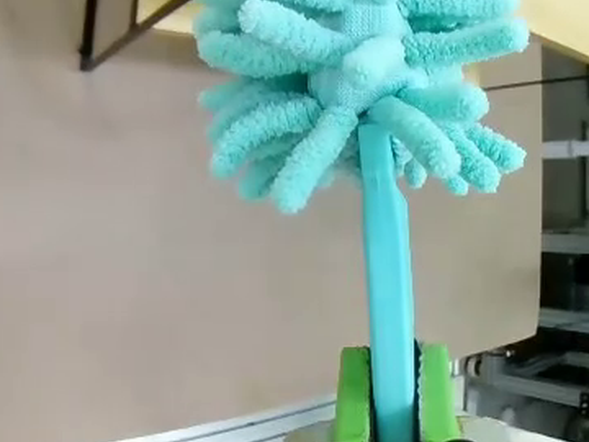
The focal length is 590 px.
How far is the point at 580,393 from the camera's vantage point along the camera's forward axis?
1946 millimetres

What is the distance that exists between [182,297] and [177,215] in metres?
0.09

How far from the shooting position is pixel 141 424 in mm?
601

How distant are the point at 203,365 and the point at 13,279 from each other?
0.755 ft

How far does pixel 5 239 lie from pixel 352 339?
44.9 centimetres

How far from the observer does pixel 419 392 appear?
12.6 cm

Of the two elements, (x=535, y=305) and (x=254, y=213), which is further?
(x=535, y=305)

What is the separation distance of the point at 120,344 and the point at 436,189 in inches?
19.71

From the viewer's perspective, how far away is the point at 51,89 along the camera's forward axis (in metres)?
0.54

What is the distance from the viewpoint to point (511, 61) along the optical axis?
37.74 inches

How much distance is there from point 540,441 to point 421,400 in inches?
33.95

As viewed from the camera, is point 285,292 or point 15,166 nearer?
point 15,166

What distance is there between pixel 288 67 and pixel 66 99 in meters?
0.48

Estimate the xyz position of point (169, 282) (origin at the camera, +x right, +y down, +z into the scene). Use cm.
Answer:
(-13.4, 6.4, 62.1)

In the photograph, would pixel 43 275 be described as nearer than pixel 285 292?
Yes

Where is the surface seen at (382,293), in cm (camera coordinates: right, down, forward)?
(1.9, 1.6, 12.7)

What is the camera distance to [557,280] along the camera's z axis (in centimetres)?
262.7

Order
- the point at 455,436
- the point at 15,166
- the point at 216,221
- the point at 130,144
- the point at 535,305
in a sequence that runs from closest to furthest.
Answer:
1. the point at 455,436
2. the point at 15,166
3. the point at 130,144
4. the point at 216,221
5. the point at 535,305

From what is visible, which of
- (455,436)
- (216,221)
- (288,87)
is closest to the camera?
(455,436)

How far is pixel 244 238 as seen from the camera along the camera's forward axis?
2.204 ft

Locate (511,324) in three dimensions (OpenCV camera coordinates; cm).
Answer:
(37.7, 18.3, 98.0)

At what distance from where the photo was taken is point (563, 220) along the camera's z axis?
293.5 centimetres

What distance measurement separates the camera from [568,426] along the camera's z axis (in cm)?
277.0
